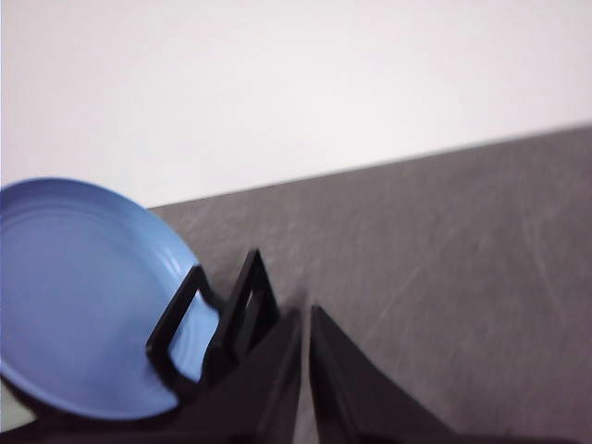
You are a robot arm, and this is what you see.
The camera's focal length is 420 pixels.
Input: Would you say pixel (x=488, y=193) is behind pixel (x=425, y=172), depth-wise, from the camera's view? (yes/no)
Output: no
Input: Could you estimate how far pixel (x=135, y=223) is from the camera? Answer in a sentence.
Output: Pixel (x=135, y=223) sits 372 mm from the camera.
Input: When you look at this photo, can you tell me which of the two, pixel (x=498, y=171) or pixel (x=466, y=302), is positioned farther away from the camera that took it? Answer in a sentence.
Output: Between pixel (x=498, y=171) and pixel (x=466, y=302), the more distant from the lens is pixel (x=498, y=171).
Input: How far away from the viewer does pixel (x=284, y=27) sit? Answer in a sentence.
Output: Pixel (x=284, y=27) is at a depth of 647 mm.
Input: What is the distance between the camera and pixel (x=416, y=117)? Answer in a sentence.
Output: Measured from the camera, pixel (x=416, y=117) is 689 mm away.
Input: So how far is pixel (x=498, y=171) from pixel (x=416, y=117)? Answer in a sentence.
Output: The actual distance between pixel (x=498, y=171) and pixel (x=416, y=117) is close to 178 mm.
